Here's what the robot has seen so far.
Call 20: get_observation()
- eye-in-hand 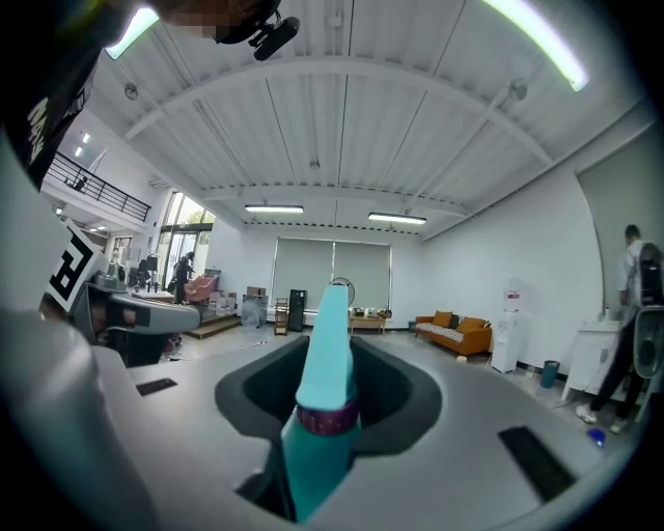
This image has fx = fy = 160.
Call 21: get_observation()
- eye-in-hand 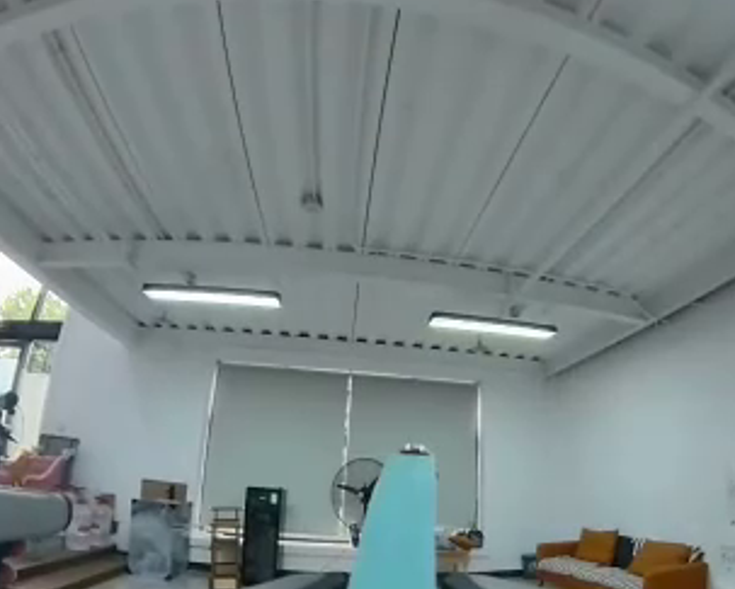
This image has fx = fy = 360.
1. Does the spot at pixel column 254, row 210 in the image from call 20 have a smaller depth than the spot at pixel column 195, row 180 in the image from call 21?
Nope.
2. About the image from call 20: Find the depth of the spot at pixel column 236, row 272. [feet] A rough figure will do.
14
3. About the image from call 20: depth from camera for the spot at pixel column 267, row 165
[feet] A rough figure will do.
7
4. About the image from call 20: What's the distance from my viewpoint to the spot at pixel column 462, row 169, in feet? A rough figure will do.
5
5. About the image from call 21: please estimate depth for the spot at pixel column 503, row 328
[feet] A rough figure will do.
10
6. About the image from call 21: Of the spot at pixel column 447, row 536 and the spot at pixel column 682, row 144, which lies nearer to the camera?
spot at pixel column 682, row 144
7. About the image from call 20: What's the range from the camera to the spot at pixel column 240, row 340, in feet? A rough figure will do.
8
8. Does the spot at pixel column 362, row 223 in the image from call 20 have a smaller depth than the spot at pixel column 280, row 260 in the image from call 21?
Nope.
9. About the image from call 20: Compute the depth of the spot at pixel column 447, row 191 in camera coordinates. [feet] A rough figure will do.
7
